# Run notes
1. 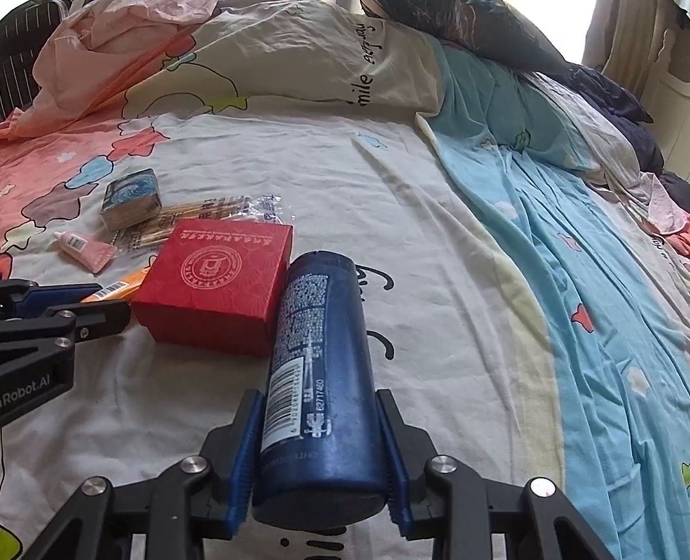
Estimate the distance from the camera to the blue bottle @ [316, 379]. About 0.099 metres.
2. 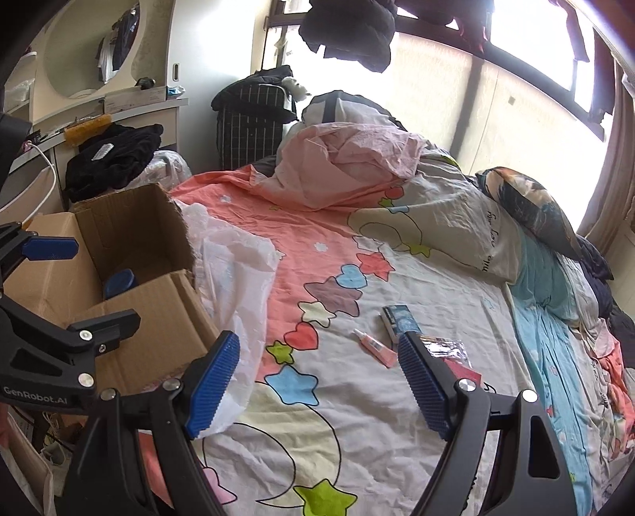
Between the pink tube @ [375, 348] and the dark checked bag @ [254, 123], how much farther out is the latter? About 0.510 metres.
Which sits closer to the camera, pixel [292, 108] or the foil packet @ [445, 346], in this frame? The foil packet @ [445, 346].
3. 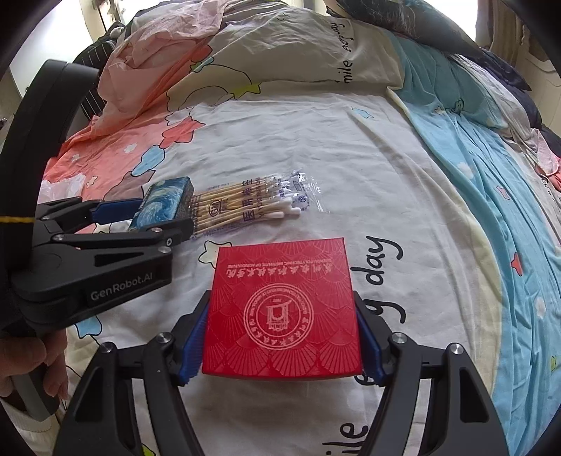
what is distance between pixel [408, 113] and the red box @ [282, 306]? About 0.327 metres.
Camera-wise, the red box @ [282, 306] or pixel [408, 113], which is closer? The red box @ [282, 306].
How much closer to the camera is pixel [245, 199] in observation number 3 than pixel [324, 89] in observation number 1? 0.230 metres.
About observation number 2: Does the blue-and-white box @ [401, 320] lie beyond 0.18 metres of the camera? Yes.
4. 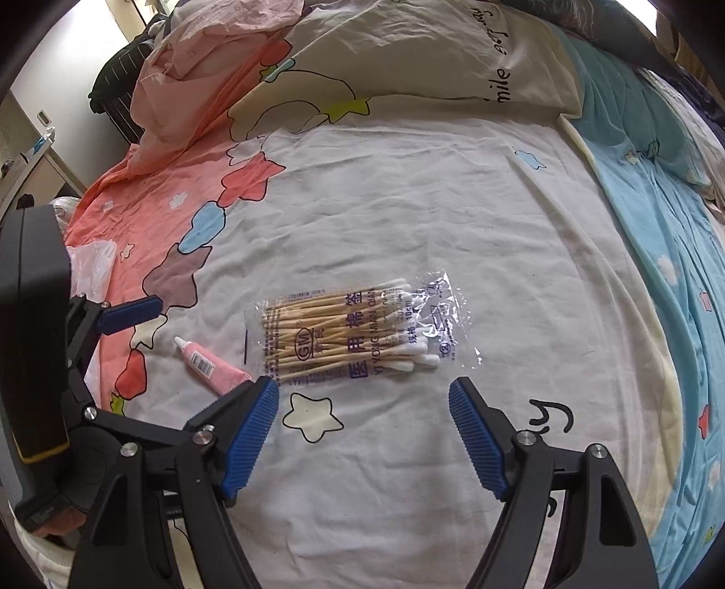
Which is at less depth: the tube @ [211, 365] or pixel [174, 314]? The tube @ [211, 365].
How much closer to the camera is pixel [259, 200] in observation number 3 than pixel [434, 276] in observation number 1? 0.053 metres.
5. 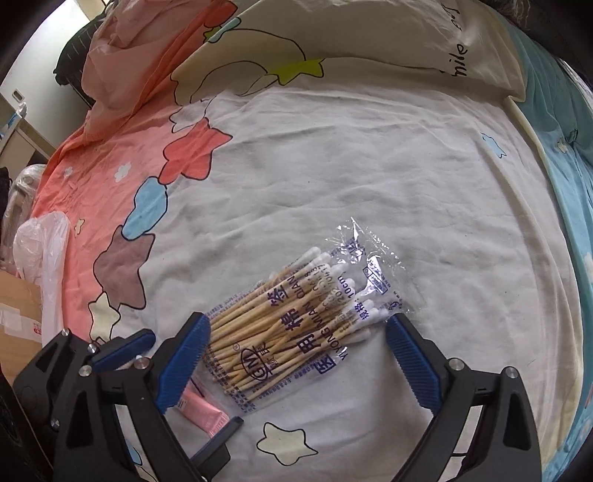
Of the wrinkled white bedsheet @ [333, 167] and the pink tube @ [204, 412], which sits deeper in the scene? The wrinkled white bedsheet.
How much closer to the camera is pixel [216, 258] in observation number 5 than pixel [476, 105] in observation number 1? 0.307 metres.
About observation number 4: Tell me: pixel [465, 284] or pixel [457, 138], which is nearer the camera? Pixel [465, 284].
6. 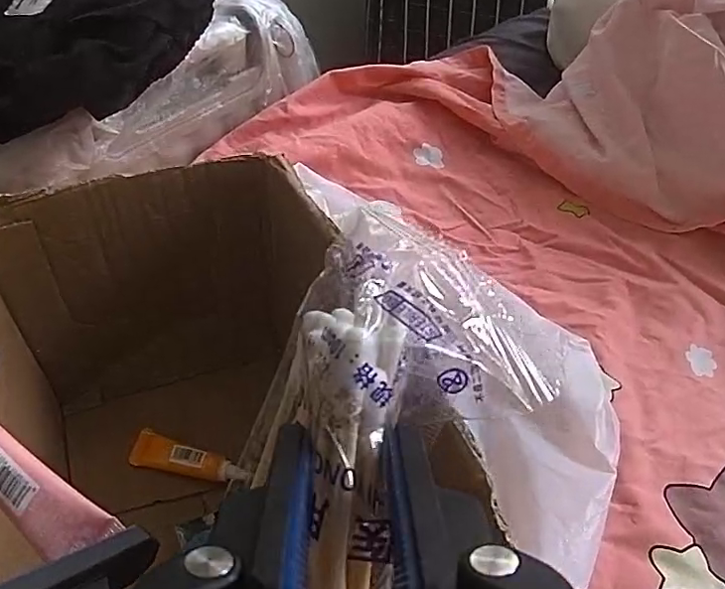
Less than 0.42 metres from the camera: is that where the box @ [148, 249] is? Yes.
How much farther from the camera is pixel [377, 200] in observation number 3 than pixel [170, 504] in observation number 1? 0.129 metres.
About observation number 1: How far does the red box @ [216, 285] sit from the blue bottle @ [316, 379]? About 0.081 metres.
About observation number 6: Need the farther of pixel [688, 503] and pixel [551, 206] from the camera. Pixel [551, 206].
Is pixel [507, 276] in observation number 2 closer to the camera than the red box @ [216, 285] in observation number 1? No.
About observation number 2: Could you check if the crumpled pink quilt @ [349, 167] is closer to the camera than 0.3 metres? No.
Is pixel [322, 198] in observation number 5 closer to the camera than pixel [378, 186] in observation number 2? Yes.
